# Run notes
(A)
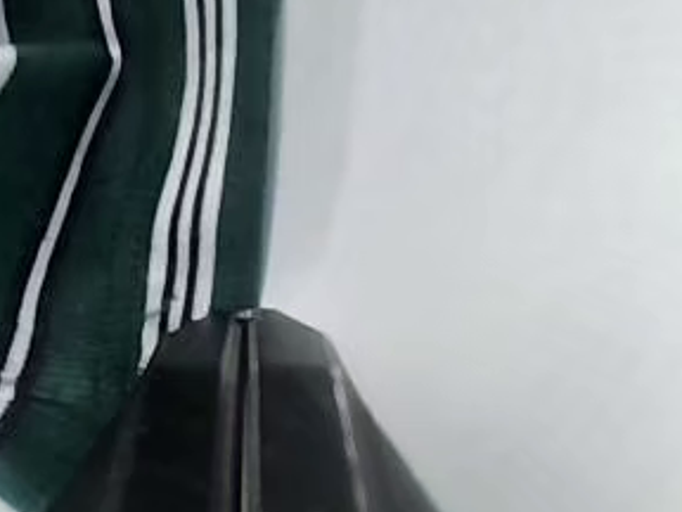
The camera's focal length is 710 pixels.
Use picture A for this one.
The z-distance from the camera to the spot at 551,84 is 10 centimeters.
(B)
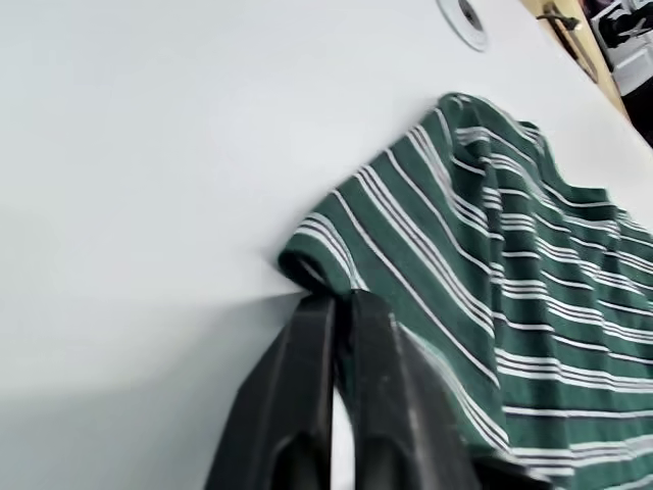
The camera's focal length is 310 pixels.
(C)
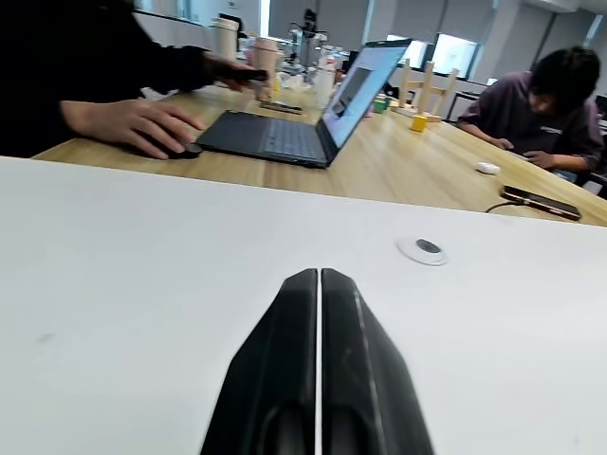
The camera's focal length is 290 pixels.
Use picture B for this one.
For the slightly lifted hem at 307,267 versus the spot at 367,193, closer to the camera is the slightly lifted hem at 307,267.
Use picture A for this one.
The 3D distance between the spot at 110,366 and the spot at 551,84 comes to 7 centimeters.
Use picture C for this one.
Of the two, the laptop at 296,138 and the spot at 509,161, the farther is the spot at 509,161.
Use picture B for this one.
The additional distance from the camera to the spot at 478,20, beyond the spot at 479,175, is 9 centimeters.
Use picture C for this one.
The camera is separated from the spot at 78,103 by 42 centimeters.
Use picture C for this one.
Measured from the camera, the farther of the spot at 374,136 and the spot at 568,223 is the spot at 374,136.
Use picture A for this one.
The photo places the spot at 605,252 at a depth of 9 centimeters.
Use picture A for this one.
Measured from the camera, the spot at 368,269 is 10 centimeters away.
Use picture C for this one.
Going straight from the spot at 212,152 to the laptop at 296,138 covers 18 centimeters.
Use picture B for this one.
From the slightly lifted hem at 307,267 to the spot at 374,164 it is 6 centimeters.
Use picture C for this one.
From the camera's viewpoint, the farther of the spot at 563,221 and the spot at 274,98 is the spot at 274,98.
